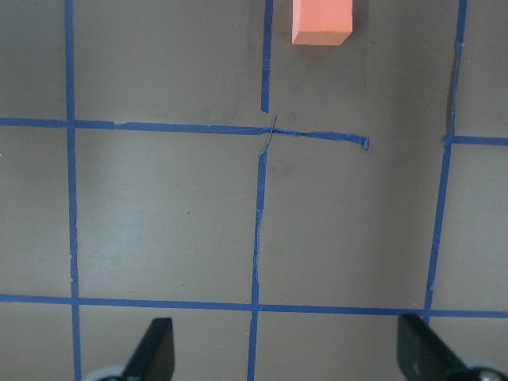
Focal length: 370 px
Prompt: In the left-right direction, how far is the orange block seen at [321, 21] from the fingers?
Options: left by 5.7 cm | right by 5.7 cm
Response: right by 5.7 cm

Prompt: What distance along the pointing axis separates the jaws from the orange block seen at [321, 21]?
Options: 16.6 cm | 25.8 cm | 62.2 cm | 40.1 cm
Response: 25.8 cm

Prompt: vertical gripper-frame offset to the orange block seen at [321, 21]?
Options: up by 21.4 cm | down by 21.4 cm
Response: up by 21.4 cm

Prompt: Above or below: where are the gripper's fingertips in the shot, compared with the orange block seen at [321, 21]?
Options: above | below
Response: below

